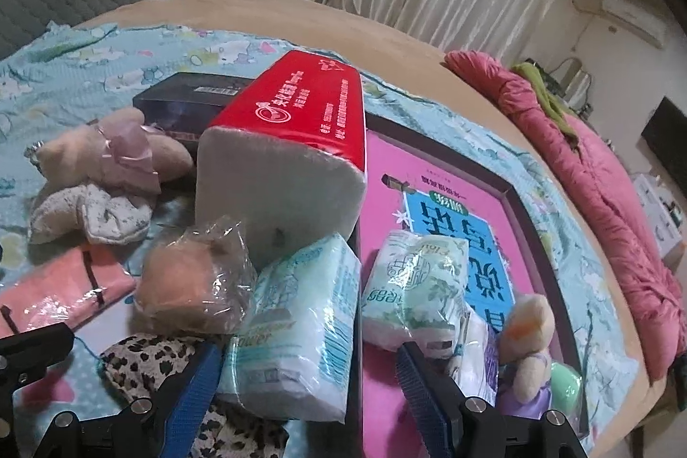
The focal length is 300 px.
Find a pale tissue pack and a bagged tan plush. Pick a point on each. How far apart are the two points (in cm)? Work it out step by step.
Pale tissue pack: pixel (297, 332), depth ≈ 10.2 cm
Bagged tan plush: pixel (193, 275), depth ≈ 11.4 cm
Difference across the image ≈ 4.8 cm
Depth difference = 11.4 - 10.2 = 1.2 cm
Distance = √(difference across the image² + depth difference²) = √(4.8² + 1.2²) = 4.9 cm
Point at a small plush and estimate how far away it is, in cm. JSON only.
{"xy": [528, 337], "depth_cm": 13.5}
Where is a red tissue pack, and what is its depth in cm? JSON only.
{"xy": [297, 131], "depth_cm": 11.3}
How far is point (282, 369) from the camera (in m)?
0.093
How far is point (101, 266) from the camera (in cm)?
13.5
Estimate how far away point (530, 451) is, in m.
0.055
